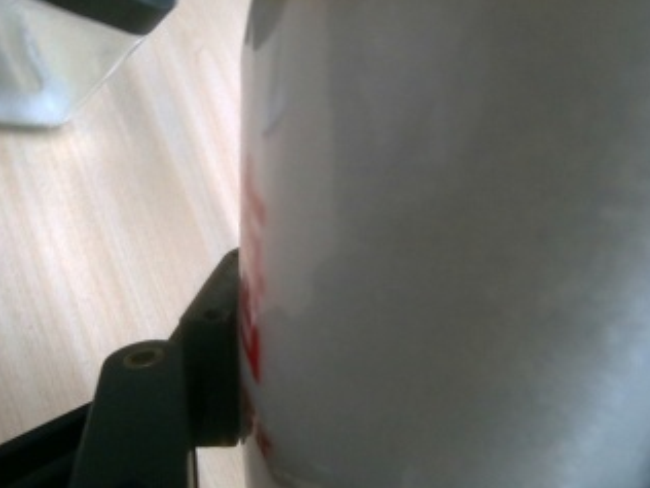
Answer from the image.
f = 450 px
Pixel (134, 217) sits 21.1 cm from the camera.
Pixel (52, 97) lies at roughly 18.6 cm from the camera.
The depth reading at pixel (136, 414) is 5.8 cm.
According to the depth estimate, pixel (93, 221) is 19.3 cm from the camera.
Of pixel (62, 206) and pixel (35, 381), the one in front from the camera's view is pixel (35, 381).
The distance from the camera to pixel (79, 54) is 16.3 cm.
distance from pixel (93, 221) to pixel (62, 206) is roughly 1.3 cm
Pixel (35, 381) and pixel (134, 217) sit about 8.3 cm from each other.
